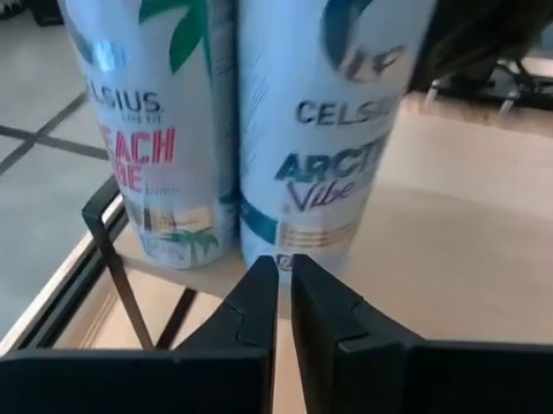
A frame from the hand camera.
Compute the depth of the Arctic can at (330, 115) in camera coordinates. Report lengths in inches. Digits only.
4.1
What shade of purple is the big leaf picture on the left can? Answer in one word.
Green
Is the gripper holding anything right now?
No, the gripper doesn't appear to be holding anything.
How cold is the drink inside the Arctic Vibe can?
I can't tell the drink's temperature from a photo.
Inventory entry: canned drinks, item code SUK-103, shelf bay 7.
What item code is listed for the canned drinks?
Item code SUK-103
At what distance from the camera does the Peach can at (152, 115) appear in inches? Digits only.
4.7
